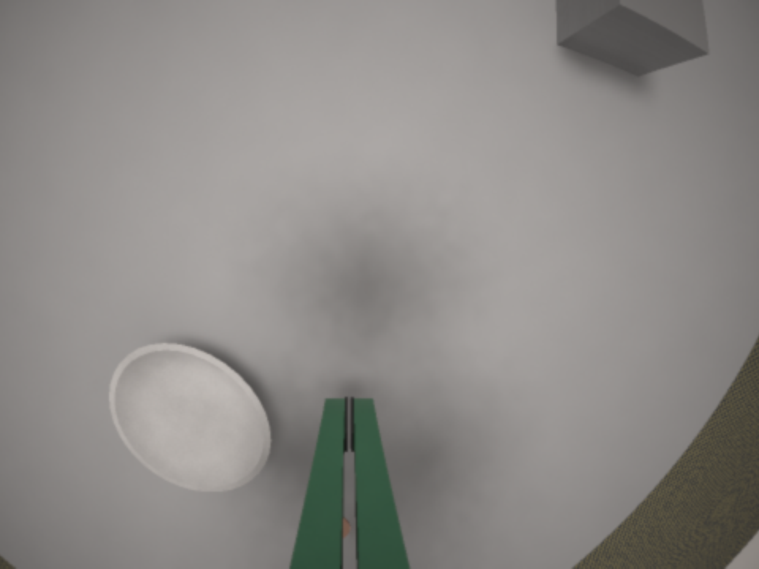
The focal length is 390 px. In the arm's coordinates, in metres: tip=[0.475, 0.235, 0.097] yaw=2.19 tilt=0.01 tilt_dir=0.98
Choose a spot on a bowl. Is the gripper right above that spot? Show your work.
Bowl: at (188, 418)
Going straight down, the gripper lands at: (349, 370)
Error right in the image ≈ -0.074 m
Error up in the image ≈ -0.025 m
Image right, in the arm's axes = (cos(yaw), sin(yaw)) = (cos(2.19), sin(2.19)) = (-0.580, 0.814)
Image up, in the arm's axes = (-sin(yaw), cos(yaw)) = (-0.814, -0.580)
Move = error right × image right + error up × image up = -0.074 × (-0.580, 0.814) + (-0.025) × (-0.814, -0.580) = (0.063, -0.046) m
Target = tip + move = (0.475, 0.235) + (0.063, -0.046) = (0.538, 0.189) m
Length of the move = √(0.063² + (-0.046)²) = 0.078 m
Lined up (within 0.02 m)? 0.078 ≥ 0.02, so no
